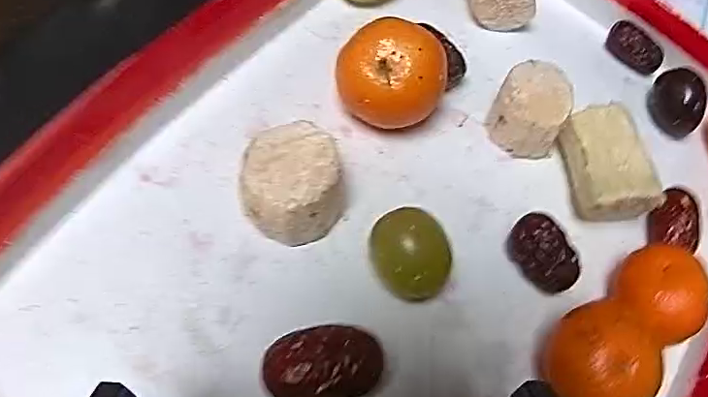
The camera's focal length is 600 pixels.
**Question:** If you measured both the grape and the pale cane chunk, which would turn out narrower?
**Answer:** grape

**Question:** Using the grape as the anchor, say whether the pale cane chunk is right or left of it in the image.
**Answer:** left

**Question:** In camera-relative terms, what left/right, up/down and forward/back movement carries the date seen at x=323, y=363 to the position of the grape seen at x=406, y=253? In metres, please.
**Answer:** 0.023 to the right / 0.028 up / 0.011 forward

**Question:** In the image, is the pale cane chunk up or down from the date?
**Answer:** up

